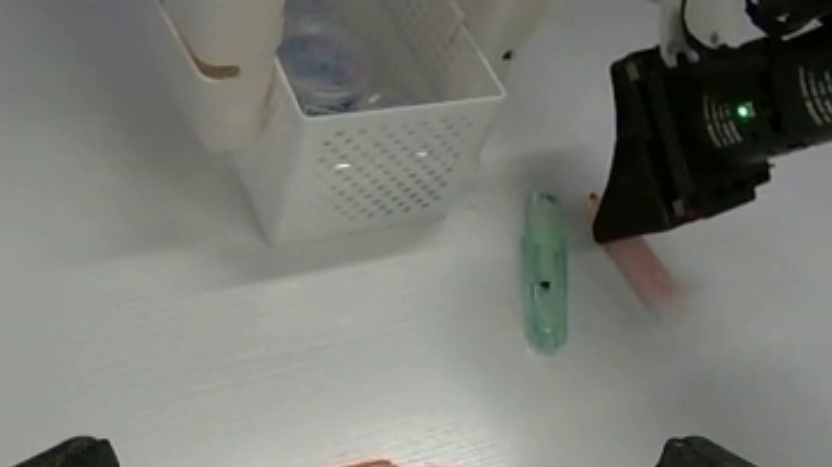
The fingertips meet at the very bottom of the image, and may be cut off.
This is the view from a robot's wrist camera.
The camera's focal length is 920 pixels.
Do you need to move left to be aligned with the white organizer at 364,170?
yes
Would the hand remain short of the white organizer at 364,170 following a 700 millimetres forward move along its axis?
no
